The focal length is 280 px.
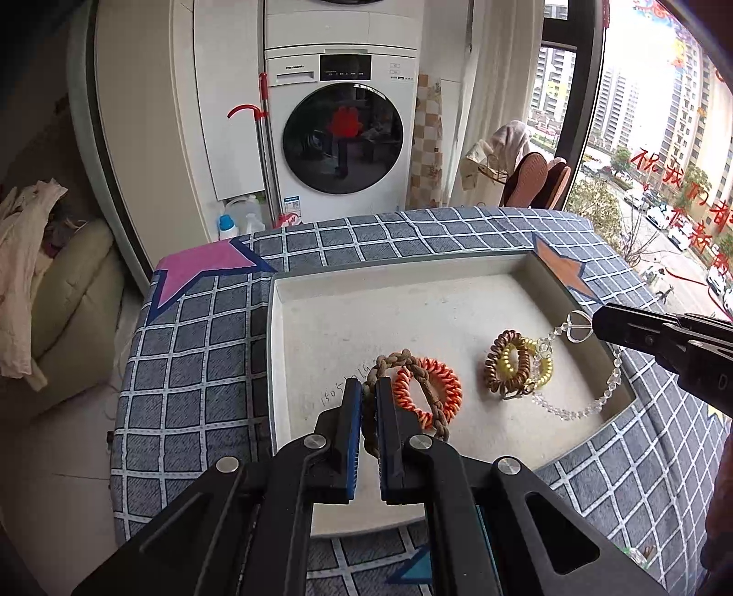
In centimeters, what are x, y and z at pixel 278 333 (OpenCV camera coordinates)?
(-7.6, 1.6, 22.9)

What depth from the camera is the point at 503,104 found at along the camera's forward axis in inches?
31.41

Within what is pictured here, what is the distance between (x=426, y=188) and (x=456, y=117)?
426mm

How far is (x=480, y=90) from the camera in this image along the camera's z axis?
0.82 meters

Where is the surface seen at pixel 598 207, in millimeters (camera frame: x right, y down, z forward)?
(3604, -1664, 3127)

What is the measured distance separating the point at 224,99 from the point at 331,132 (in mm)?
452

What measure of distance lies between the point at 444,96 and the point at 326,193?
0.76m

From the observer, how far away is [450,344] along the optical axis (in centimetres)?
23.8

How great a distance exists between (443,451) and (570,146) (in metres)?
1.22

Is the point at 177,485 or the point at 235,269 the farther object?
the point at 235,269

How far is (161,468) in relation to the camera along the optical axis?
0.496 ft

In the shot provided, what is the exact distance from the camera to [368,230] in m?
0.36

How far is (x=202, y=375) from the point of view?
21.2 centimetres

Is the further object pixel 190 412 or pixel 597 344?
pixel 597 344

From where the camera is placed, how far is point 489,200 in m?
0.91

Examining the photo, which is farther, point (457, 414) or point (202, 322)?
point (202, 322)

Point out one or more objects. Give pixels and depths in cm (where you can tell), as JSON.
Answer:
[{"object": "braided bracelet", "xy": [429, 390]}, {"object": "tray", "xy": [541, 271], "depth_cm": 28.0}, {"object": "crystal necklace", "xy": [582, 408]}]

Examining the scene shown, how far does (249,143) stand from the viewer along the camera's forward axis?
2.923 feet
